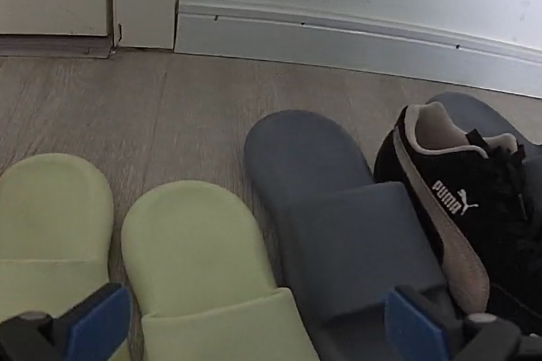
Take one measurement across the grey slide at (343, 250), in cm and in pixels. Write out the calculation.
True span ≈ 10.8 cm
Edge pixels: (284, 277), (416, 218)
Span in pixels = √((416 − 284)² + (277 − 218)²) = 145 px
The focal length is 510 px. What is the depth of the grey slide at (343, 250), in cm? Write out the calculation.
Distance from the camera = focal length × true span ÷ span in pixels = 510 × 10.8 ÷ 145 = 38.0 cm
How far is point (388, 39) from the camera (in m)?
0.570
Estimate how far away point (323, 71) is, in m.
0.580
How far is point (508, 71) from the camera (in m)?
0.608
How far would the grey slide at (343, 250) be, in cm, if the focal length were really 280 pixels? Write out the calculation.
Distance from the camera = focal length × true span ÷ span in pixels = 280 × 10.8 ÷ 145 = 20.9 cm
